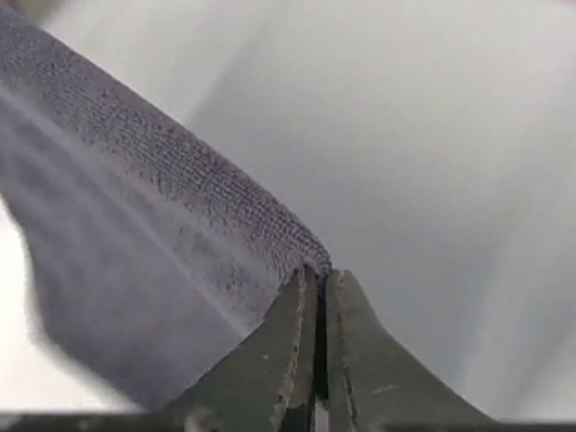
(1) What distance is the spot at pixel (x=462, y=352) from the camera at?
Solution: 392 mm, roughly.
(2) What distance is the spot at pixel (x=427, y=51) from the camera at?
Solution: 482 mm, roughly.
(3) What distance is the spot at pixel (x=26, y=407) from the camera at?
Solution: 481 mm, roughly.
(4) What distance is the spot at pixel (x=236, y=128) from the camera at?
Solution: 517 mm, roughly.
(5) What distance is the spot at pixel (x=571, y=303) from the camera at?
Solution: 380 mm, roughly.
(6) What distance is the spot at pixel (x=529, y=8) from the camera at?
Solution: 463 mm, roughly.
